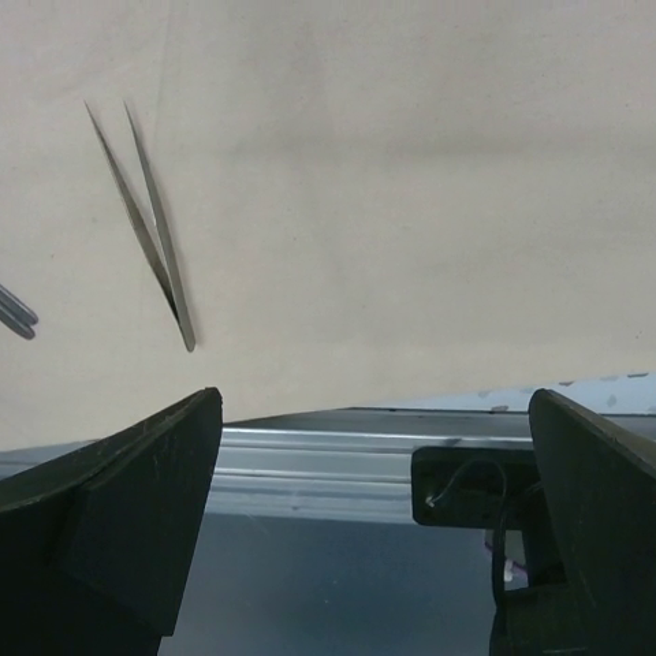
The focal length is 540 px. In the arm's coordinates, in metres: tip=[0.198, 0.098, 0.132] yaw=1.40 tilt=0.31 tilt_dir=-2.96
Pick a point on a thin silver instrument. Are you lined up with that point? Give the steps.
Thin silver instrument: pixel (164, 267)
Where the gripper would land: (405, 228)
Offset right in the image ≈ -0.123 m
Offset up in the image ≈ -0.026 m
Image right, in the arm's axes = (cos(yaw), sin(yaw)) = (cos(1.40), sin(1.40)) = (0.170, 0.985)
Image up, in the arm's axes = (-sin(yaw), cos(yaw)) = (-0.985, 0.170)
Move = offset right × image right + offset up × image up = -0.123 × (0.170, 0.985) + (-0.026) × (-0.985, 0.170) = (0.005, -0.126) m
New position = tip + move = (0.198, 0.098) + (0.005, -0.126) = (0.203, -0.028) m
Length of the move = √(0.005² + (-0.126)²) = 0.126 m
Lined up (within 0.02 m)? 0.126 ≥ 0.02, so no
